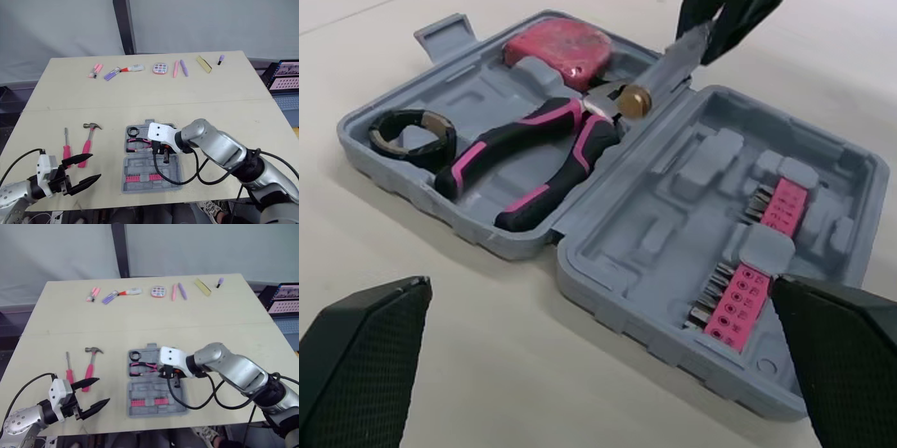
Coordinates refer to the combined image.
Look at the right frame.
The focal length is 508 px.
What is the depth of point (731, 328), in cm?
19.7
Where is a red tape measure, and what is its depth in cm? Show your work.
Position in the image: (558, 45)
Edge pixels: (518, 33), (607, 66)
Size in pixels = √((607 − 518)² + (66 − 33)²) = 95 px
Real size ≈ 6.1 cm
Distance from the camera = focal length × real size ÷ size in pixels = 508 × 6.1 ÷ 95 = 32.6 cm
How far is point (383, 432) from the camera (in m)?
0.078
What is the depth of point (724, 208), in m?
0.253
